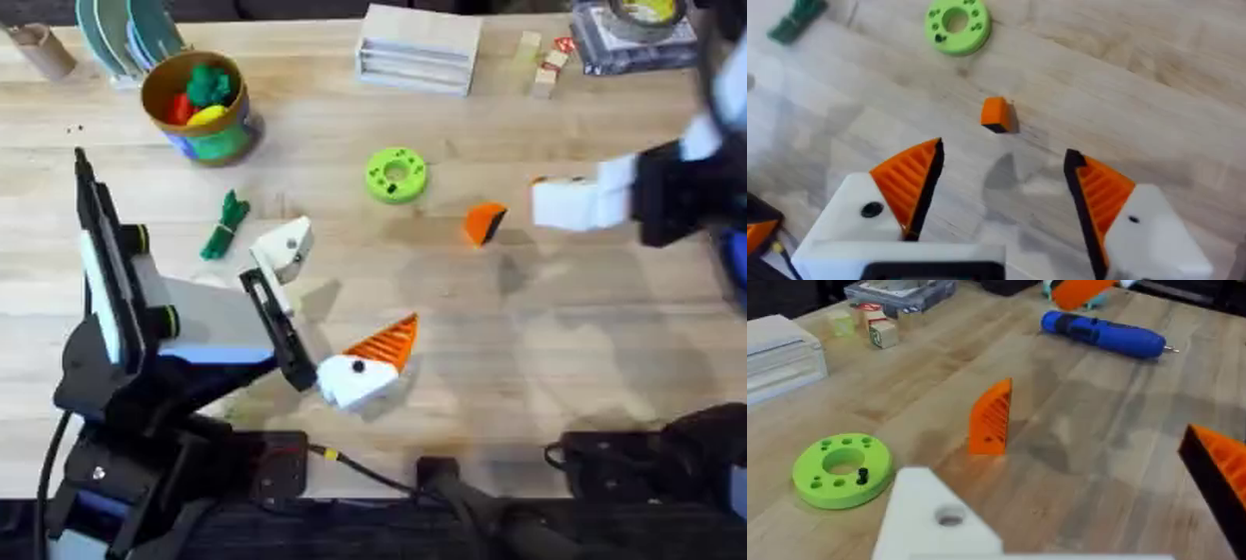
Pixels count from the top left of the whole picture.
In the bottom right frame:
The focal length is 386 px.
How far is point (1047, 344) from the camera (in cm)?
64.9
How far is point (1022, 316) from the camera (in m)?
0.74
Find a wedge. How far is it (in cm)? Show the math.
Position in the image: (991, 418)
Edge pixels: (969, 414), (1008, 417)
Size in pixels = sqrt((1008 - 969)**2 + (417 - 414)**2) = 39 px
Physical size ~ 4.2 cm
Depth = focal length * physical size / size in pixels = 386 * 4.2 / 39 = 41.6 cm
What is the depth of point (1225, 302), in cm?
157.1
